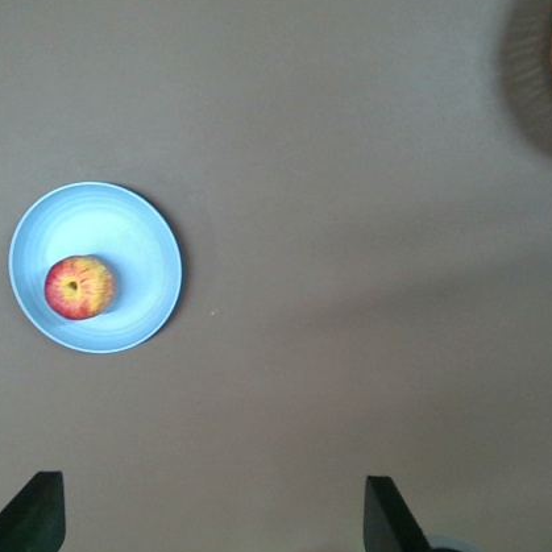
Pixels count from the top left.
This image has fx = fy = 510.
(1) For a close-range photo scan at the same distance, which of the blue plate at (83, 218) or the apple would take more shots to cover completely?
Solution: The blue plate
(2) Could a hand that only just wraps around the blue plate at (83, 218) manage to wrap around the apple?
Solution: Yes
